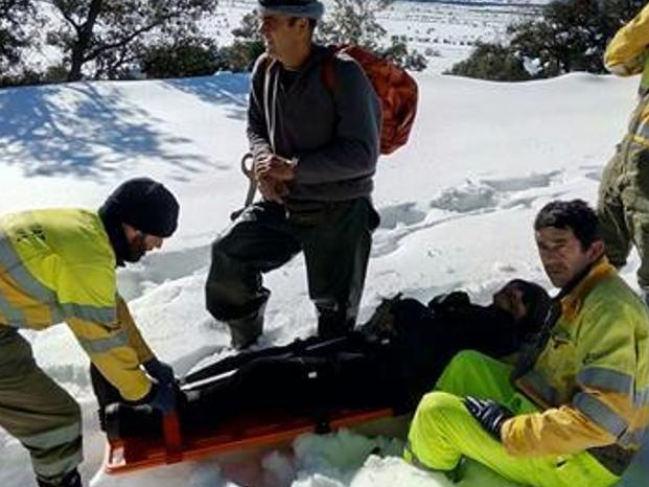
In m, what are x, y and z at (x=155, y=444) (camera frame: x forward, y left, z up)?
(3.24, 0.59, -0.70)

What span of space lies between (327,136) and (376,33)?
1429cm

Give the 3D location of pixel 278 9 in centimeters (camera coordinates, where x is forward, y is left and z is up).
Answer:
(332, 16, 84)

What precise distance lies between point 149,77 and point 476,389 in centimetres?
1442

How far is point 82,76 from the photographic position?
54.8ft

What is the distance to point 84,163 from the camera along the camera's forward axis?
707cm

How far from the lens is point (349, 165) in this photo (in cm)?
346

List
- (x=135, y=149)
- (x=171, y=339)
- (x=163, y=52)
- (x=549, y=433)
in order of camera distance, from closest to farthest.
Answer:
(x=549, y=433) → (x=171, y=339) → (x=135, y=149) → (x=163, y=52)

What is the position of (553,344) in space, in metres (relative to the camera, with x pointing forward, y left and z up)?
(2.89, -0.72, -0.32)

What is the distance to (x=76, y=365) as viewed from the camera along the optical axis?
160 inches

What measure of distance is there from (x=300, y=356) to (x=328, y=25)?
46.4 feet

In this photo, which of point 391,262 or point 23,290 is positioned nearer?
point 23,290

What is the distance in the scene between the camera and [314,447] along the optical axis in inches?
127

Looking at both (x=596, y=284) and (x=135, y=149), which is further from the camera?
(x=135, y=149)

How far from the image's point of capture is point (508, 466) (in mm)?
2783

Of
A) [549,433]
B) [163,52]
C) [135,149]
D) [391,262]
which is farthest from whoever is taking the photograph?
[163,52]

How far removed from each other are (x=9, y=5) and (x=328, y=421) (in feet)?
44.1

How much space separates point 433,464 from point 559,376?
480 mm

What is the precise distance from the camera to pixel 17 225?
9.10 ft

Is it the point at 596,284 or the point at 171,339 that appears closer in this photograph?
the point at 596,284

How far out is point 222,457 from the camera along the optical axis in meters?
3.32

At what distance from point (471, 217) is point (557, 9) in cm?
1347

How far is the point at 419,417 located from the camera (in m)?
2.88
